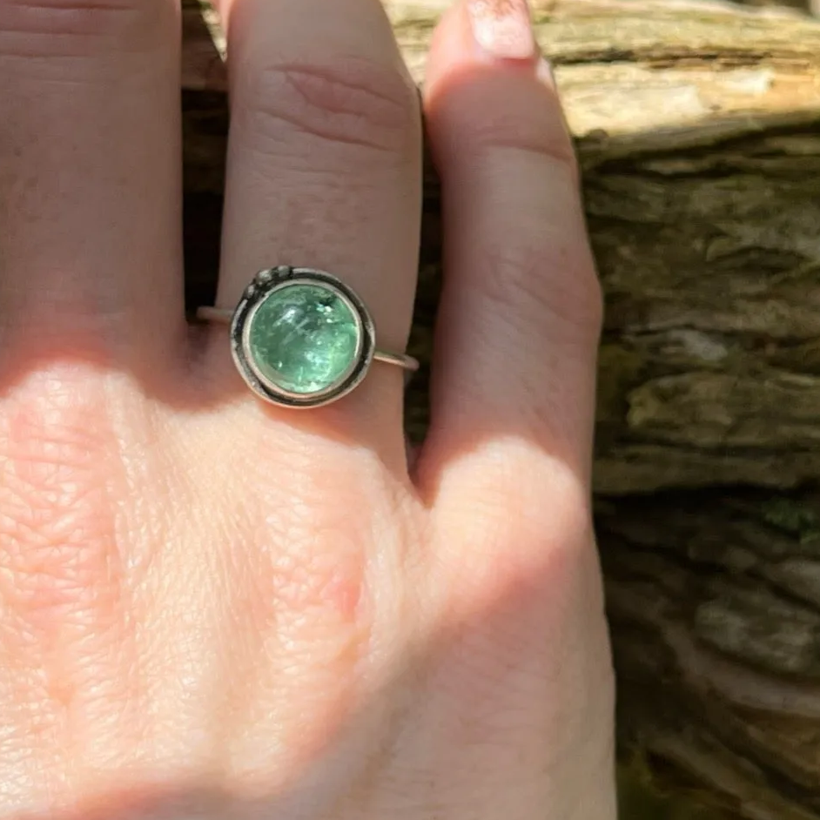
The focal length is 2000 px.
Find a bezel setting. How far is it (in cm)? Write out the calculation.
Pixel: (251, 313)
Edges: (239, 295), (359, 382)
Apparent size = sqrt((359 - 239)^2 + (382 - 295)^2) = 148 px
Real size ≈ 1.3 cm
Distance = focal length * real size / apparent size = 2000 * 1.3 / 148 = 17.6 cm
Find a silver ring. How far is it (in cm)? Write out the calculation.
Pixel: (302, 337)
Edges: (198, 307), (417, 368)
Apparent size = sqrt((417 - 198)^2 + (368 - 307)^2) = 227 px
Real size ≈ 2.0 cm
Distance = focal length * real size / apparent size = 2000 * 2.0 / 227 = 17.6 cm
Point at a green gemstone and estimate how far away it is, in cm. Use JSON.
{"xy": [304, 339], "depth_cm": 17.1}
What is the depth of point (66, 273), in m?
0.168
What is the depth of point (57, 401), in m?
0.168
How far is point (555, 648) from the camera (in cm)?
17.9
